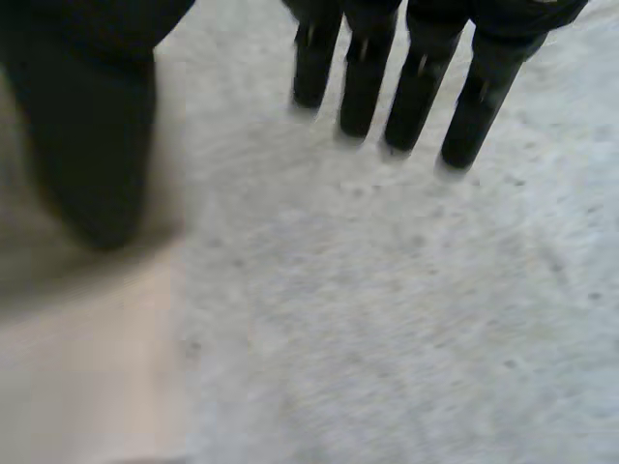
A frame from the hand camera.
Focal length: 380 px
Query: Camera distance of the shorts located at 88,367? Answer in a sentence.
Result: That's 18.7 in.
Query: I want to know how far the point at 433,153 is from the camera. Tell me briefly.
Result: Approximately 21.2 in.
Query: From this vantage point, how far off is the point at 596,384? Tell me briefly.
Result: 19.5 in or so.
